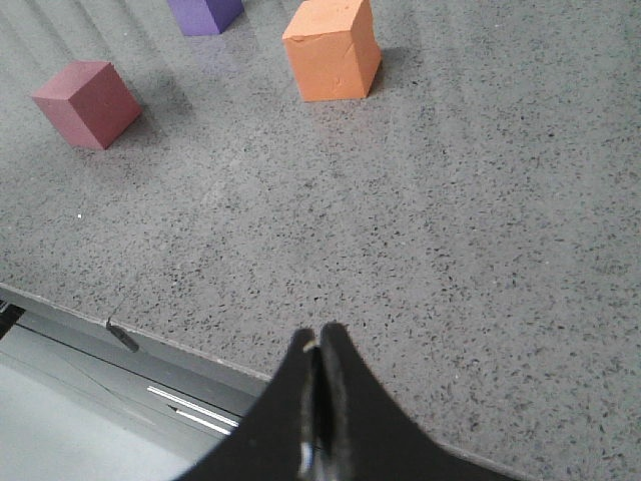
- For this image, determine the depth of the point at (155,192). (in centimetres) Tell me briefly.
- I'd say 41.3 cm.
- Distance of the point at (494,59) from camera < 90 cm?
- yes
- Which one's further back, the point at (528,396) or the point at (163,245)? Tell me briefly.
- Farther: the point at (163,245)
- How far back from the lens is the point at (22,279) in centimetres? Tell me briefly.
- 38.5 cm, roughly.
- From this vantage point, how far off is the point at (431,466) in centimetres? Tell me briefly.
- Looks like 6.3 cm.
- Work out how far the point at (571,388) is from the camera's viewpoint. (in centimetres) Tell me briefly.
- Roughly 22.6 cm.
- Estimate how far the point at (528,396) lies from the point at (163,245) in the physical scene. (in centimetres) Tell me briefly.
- Just about 26.0 cm.
